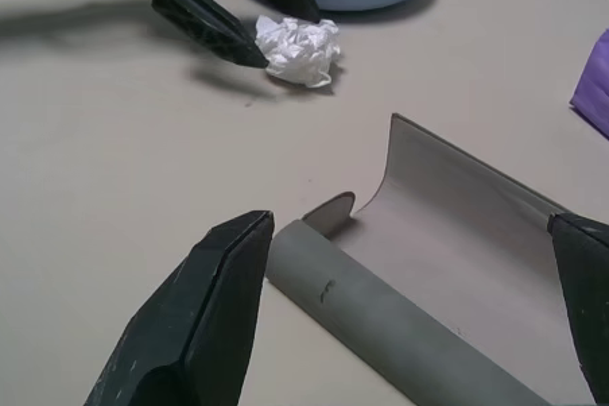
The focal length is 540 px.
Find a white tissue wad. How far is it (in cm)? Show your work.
Position in the image: (301, 49)
Opposite edges: (261, 50), (338, 55)
Size in the image = √((338 - 261)² + (55 - 50)²) = 77 px
Physical size ≈ 5.0 cm
Distance from the camera = focal length · physical size / size in the image = 540 · 5.0 / 77 = 35.1 cm
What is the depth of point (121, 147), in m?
0.29
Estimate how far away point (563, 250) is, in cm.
11.5
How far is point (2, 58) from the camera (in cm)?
33.5
